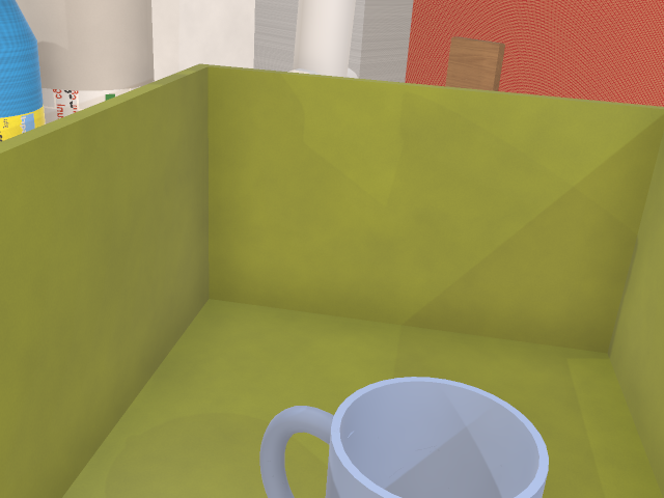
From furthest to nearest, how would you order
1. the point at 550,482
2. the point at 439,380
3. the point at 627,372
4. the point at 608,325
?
the point at 608,325
the point at 627,372
the point at 550,482
the point at 439,380

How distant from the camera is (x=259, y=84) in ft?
1.466

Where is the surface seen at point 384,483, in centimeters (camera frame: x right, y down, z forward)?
(2.1, 9.4, 28.0)

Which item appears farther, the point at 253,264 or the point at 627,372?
the point at 253,264

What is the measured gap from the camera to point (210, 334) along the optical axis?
466mm

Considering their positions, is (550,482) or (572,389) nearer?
(550,482)

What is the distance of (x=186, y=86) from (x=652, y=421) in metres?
0.323

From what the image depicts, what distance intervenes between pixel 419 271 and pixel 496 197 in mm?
72

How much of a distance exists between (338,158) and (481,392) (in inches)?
9.16

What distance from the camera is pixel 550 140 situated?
0.430 meters

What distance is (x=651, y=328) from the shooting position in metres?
0.397

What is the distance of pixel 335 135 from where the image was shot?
0.451 meters

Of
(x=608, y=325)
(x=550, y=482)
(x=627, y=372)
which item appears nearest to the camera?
(x=550, y=482)

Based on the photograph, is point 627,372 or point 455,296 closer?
point 627,372

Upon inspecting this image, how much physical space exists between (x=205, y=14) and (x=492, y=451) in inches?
34.02

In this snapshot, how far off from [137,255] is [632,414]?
0.298 meters

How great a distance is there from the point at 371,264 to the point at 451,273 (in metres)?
0.055

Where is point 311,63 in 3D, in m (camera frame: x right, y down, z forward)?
(-0.014, -0.130, 0.490)

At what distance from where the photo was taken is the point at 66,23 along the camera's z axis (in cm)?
41.0

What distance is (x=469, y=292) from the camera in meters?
0.477

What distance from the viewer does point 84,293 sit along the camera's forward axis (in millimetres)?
319

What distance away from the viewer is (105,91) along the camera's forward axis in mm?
432

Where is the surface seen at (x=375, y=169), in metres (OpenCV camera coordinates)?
(0.028, -0.052, 0.455)
